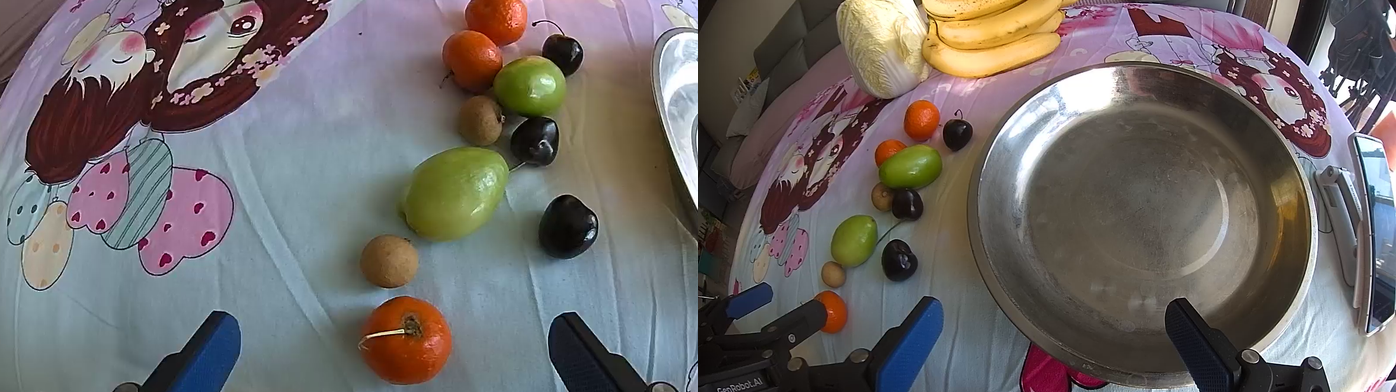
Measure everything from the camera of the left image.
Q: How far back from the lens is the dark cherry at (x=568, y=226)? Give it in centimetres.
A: 15.4 cm.
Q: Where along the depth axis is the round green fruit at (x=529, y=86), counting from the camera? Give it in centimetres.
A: 16.8 cm.
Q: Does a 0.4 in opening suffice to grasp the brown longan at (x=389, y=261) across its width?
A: No.
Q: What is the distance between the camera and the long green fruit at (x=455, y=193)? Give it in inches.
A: 5.9 in.
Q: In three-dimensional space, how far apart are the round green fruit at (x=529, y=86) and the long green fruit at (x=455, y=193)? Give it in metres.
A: 0.074 m.
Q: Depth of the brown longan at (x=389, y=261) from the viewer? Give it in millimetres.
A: 150 mm.
